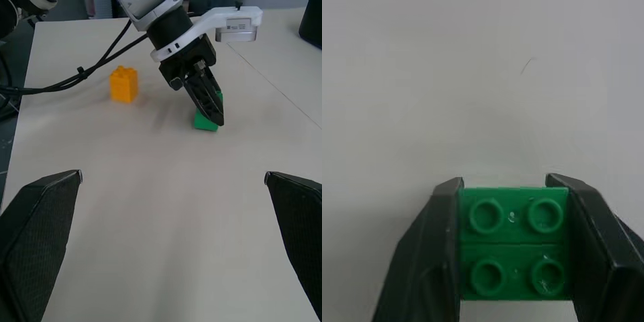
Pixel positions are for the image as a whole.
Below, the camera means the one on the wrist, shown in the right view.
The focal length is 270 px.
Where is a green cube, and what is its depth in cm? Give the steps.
Location: (514, 242)
Opposite edges: (515, 188), (515, 300)
Apparent size = 300 - 188 = 112 px
Physical size ≈ 3.0 cm
Depth = focal length · physical size / apparent size = 270 · 3.0 / 112 = 7.2 cm
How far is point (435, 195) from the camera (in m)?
0.08
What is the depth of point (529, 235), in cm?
7.4
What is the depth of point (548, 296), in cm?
7.2
